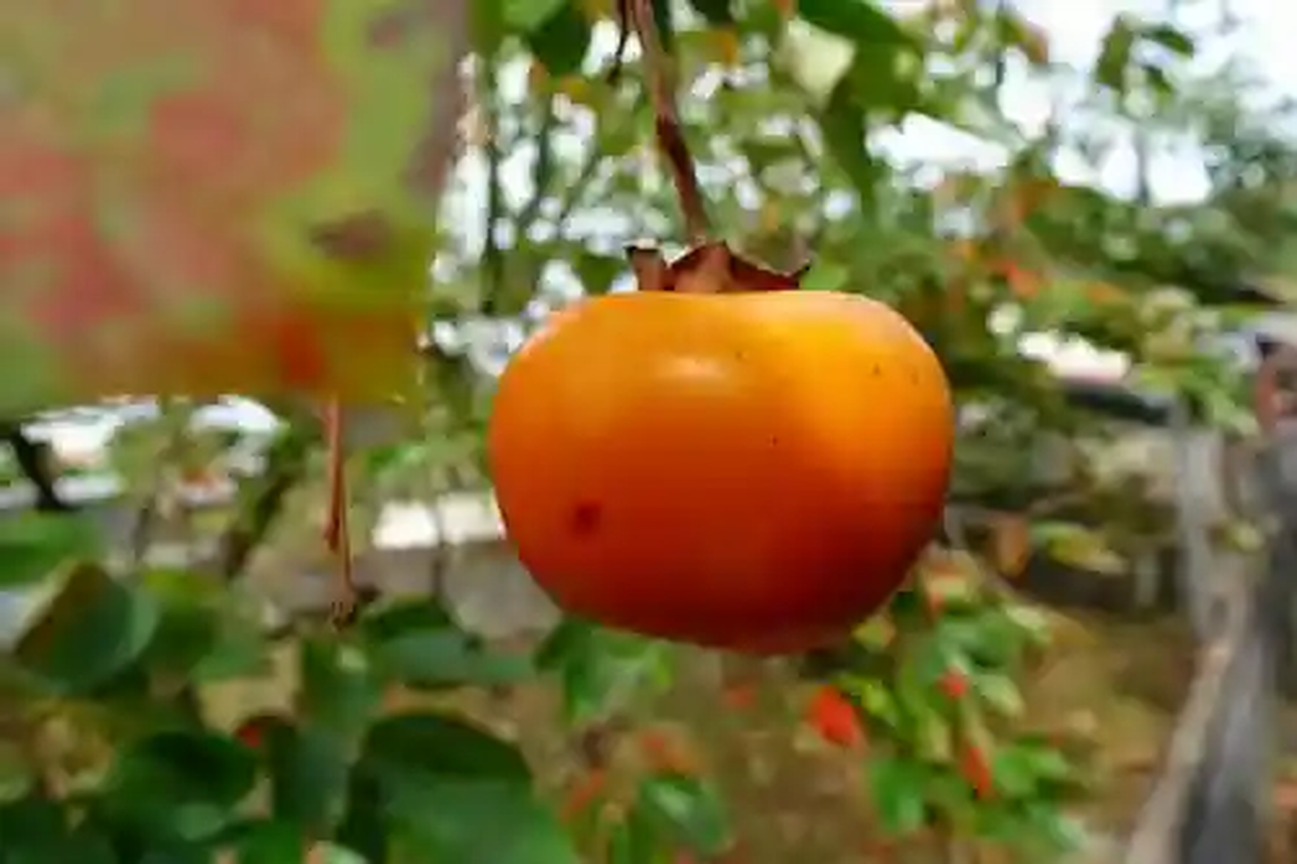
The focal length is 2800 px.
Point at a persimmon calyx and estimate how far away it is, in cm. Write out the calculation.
Location: (706, 271)
Endpoints: (631, 265), (800, 278)
Size in the image = √((800 - 631)² + (278 - 265)²) = 169 px
Actual size ≈ 2.9 cm
Depth = focal length · actual size / size in the image = 2800 · 2.9 / 169 = 48.0 cm
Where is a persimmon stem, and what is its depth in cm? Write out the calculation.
Location: (338, 517)
Endpoints: (333, 400), (343, 626)
Size in the image = √((343 - 333)² + (626 - 400)²) = 226 px
Actual size ≈ 4.1 cm
Depth = focal length · actual size / size in the image = 2800 · 4.1 / 226 = 50.8 cm
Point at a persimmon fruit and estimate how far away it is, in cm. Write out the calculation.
Location: (722, 457)
Endpoints: (488, 452), (950, 457)
Size in the image = √((950 - 488)² + (457 - 452)²) = 462 px
Actual size ≈ 7.4 cm
Depth = focal length · actual size / size in the image = 2800 · 7.4 / 462 = 44.8 cm
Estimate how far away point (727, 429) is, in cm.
44.2
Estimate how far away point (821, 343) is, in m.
0.45
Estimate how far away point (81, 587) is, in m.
0.56
